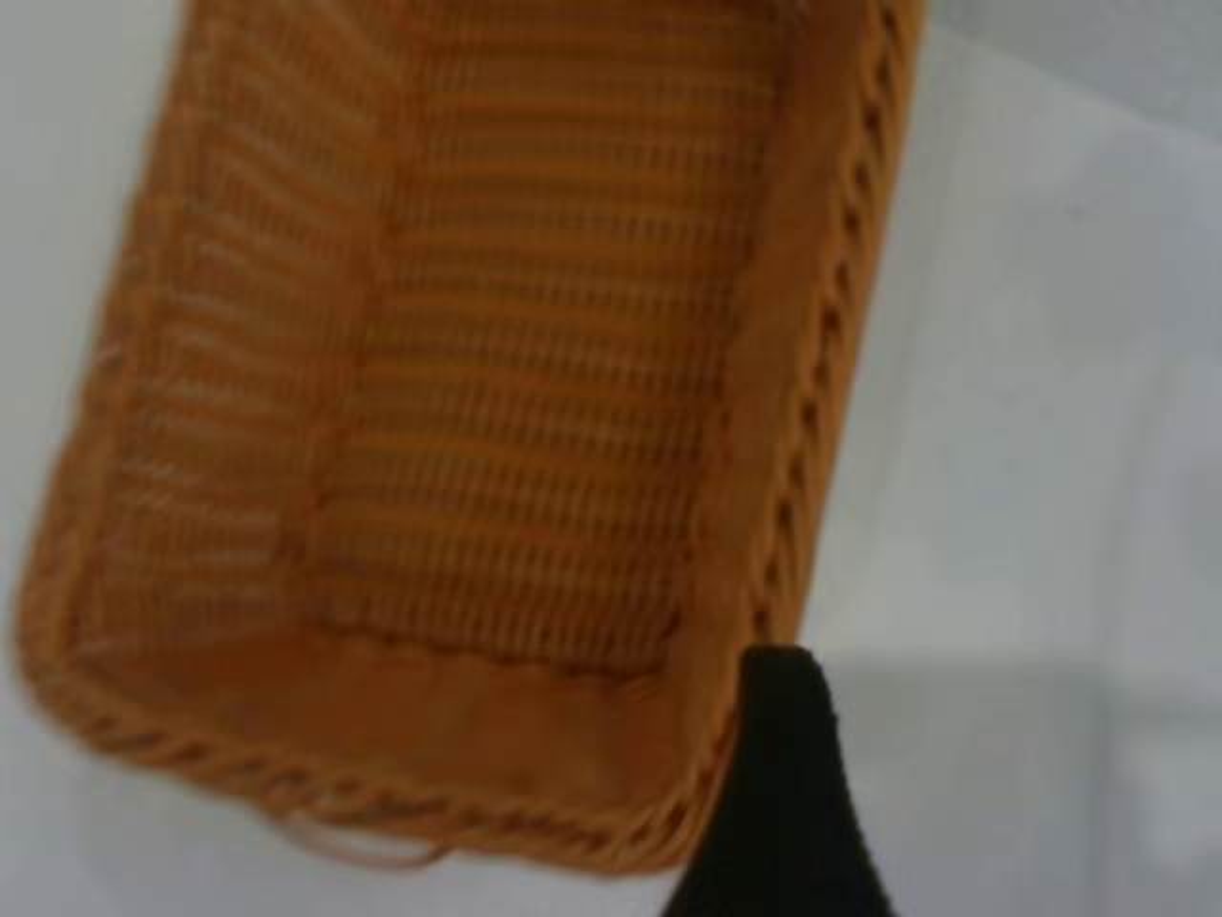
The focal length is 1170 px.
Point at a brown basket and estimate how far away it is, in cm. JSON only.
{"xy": [434, 505], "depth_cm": 36.7}
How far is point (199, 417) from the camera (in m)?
0.333
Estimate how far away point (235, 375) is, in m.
0.345
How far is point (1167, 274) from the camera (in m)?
0.351
